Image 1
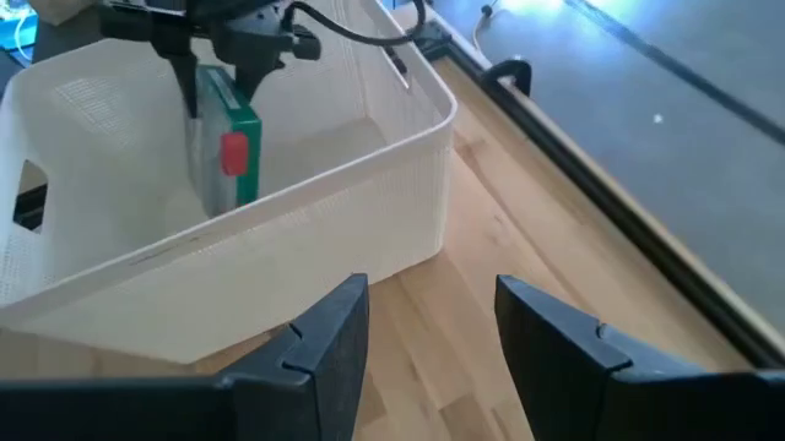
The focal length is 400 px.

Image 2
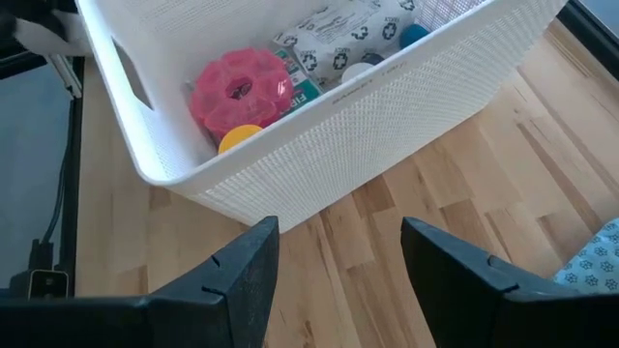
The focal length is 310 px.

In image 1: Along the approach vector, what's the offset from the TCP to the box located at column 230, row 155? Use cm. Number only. 24.9
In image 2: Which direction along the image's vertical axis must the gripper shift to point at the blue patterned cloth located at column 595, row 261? down
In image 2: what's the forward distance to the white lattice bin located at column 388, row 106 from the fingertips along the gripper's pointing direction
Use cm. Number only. 14.2
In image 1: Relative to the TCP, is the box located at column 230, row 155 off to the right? Nope
